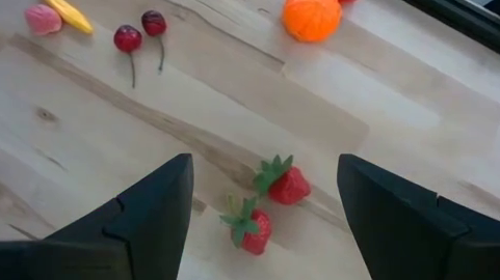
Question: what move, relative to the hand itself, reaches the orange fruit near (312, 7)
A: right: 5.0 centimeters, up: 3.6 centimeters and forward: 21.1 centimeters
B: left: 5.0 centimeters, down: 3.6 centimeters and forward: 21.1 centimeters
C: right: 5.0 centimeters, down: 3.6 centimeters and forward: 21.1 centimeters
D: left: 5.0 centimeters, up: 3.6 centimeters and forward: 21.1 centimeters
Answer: A

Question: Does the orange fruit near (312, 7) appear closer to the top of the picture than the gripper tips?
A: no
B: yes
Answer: B

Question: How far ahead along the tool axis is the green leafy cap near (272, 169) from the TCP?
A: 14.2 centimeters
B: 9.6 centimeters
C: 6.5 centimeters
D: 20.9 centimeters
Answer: A

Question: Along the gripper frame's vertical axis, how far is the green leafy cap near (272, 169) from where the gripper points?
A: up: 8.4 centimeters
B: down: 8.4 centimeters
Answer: B

